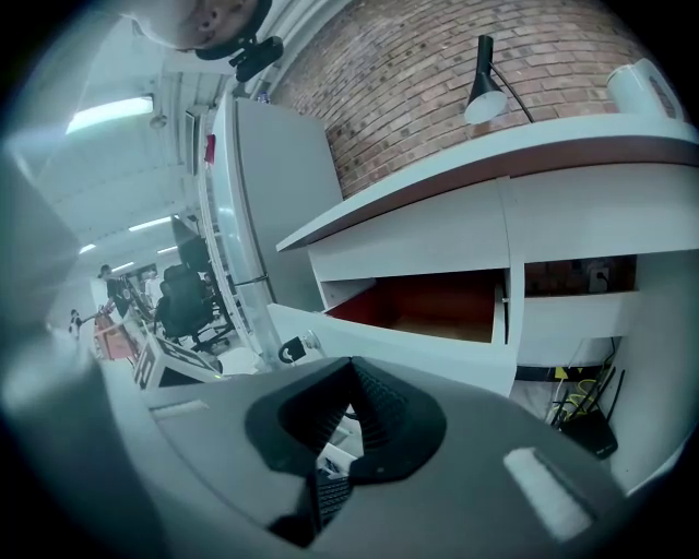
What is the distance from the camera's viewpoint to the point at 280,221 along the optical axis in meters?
0.557

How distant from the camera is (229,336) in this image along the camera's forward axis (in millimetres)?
1815

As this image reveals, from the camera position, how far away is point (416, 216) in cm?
15.6

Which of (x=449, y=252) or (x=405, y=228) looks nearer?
(x=449, y=252)

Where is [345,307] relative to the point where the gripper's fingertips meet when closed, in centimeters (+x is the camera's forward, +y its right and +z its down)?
(23.6, -0.4, 0.9)

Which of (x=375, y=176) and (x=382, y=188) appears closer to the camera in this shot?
(x=382, y=188)

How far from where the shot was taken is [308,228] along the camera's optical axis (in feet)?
0.646

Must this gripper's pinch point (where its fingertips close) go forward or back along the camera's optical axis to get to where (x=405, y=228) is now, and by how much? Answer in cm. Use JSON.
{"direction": "forward", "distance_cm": 6.2}

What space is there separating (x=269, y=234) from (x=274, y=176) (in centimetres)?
23.7

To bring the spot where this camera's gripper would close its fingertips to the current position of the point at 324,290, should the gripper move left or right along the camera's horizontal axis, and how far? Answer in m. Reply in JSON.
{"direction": "left", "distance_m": 0.046}

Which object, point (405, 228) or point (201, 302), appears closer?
point (405, 228)

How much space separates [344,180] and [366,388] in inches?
37.52

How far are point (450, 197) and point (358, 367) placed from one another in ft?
0.515

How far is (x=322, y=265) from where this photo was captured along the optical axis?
0.300 metres

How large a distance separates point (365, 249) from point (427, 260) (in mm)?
85

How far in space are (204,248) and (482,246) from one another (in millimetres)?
2700

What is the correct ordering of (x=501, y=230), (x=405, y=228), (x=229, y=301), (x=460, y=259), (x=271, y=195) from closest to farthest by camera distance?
1. (x=501, y=230)
2. (x=460, y=259)
3. (x=405, y=228)
4. (x=271, y=195)
5. (x=229, y=301)

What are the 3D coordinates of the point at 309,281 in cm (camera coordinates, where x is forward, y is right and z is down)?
(63.6, -16.3, 1.2)

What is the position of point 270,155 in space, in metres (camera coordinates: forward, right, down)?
(0.522, -0.318, -0.483)

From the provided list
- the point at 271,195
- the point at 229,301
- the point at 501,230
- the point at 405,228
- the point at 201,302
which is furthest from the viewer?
the point at 201,302

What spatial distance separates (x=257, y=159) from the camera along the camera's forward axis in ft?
1.597

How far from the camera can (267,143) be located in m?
0.507

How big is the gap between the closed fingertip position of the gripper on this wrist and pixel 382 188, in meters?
0.123

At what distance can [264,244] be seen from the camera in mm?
516

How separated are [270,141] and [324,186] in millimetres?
309

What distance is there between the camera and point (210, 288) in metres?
1.813

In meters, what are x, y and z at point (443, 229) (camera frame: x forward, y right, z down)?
(0.141, 0.088, -0.046)
